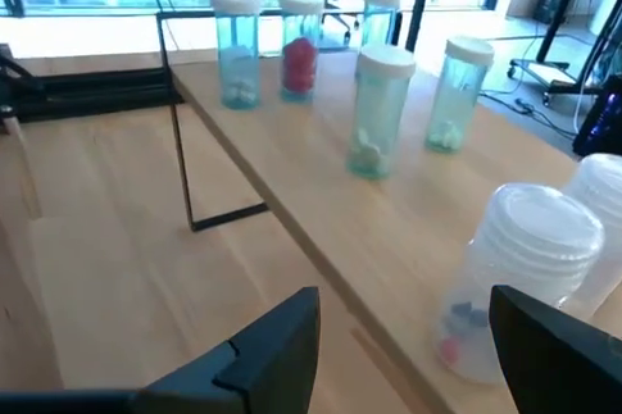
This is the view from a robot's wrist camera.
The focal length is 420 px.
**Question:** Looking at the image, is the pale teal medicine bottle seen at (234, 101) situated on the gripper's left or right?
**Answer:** left

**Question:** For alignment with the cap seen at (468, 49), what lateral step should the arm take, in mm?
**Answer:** 38 millimeters to the right

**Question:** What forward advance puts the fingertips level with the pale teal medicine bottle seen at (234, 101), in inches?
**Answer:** 6.5 inches

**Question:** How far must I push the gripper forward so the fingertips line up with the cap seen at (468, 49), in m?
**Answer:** 0.138 meters

